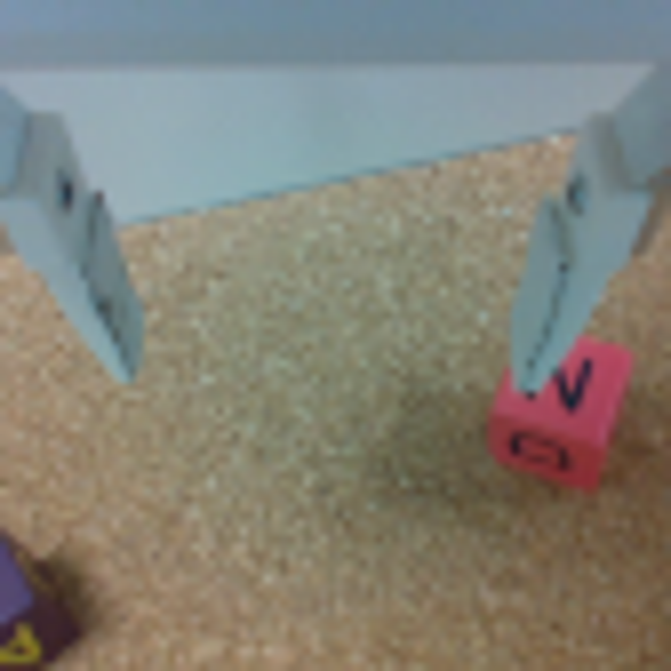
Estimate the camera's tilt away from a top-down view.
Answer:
35°.
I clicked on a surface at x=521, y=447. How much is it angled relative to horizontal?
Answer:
87°.
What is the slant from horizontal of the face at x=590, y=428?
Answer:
4°.
